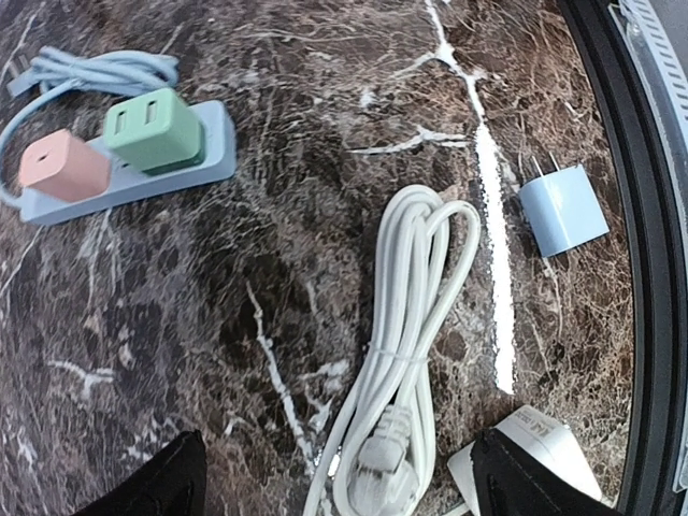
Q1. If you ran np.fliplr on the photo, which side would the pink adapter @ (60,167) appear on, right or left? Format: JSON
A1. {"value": "right"}

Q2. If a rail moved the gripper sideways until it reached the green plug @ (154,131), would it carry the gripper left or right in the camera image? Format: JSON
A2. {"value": "left"}

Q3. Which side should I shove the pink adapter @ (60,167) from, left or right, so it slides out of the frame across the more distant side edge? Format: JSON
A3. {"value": "left"}

